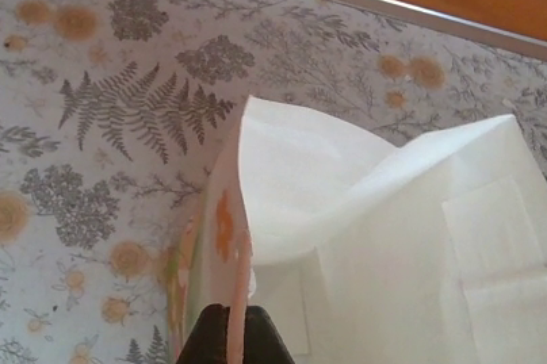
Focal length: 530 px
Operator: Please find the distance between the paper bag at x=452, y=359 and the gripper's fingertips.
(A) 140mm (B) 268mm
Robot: A
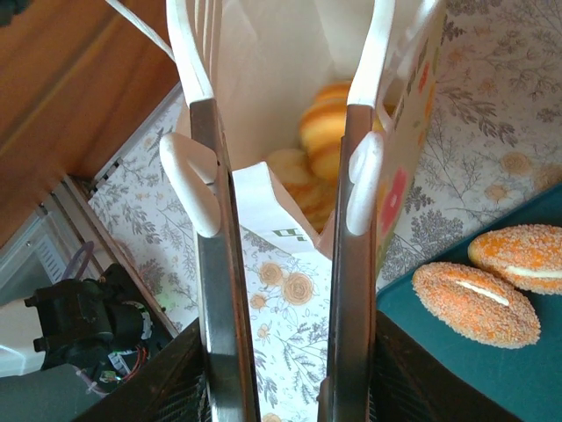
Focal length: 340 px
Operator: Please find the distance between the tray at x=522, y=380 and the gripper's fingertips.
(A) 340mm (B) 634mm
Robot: A
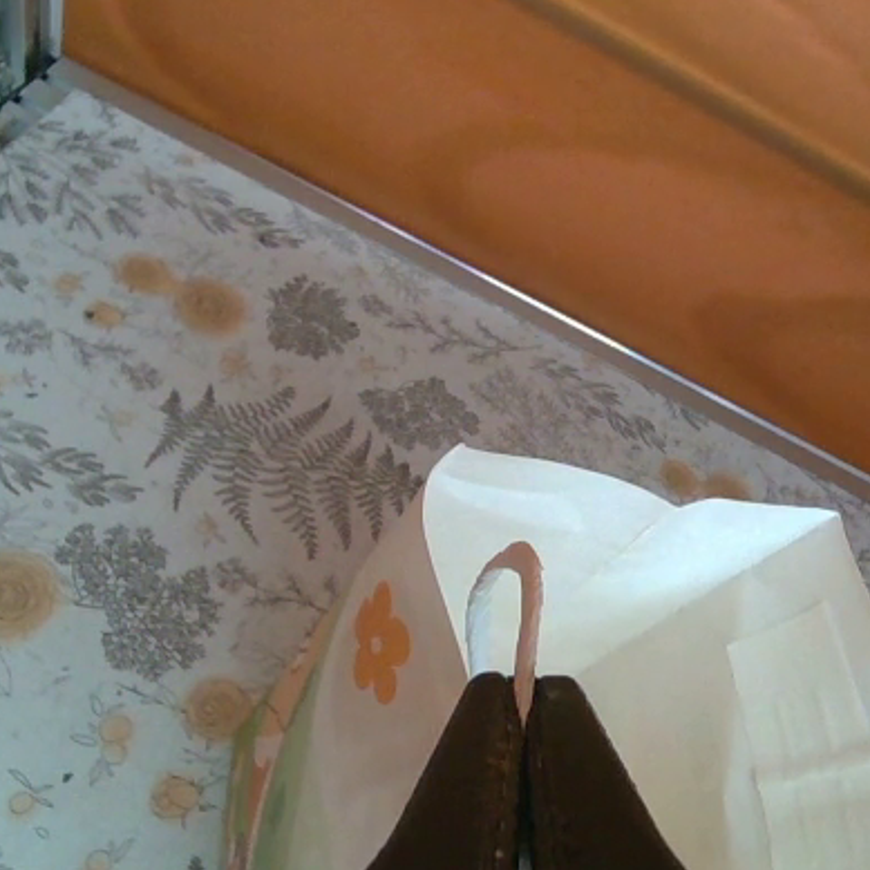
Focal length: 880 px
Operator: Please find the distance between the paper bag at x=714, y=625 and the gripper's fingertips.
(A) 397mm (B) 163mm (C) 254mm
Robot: B
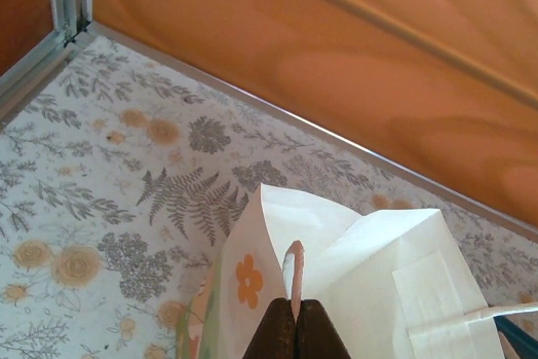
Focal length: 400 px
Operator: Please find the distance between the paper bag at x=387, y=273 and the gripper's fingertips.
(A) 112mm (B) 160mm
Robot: B
